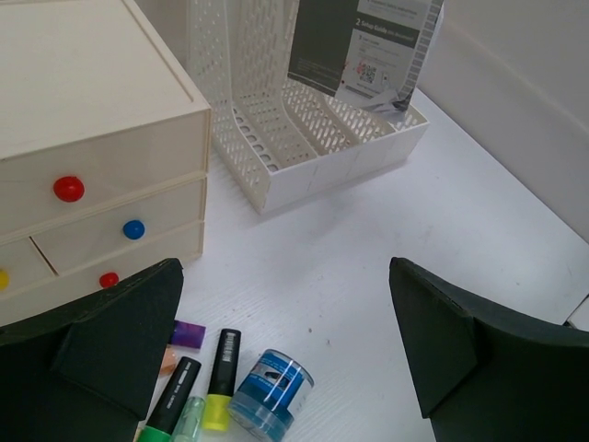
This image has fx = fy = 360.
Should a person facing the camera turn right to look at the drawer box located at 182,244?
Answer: yes
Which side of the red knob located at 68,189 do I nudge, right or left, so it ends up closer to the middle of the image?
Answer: left
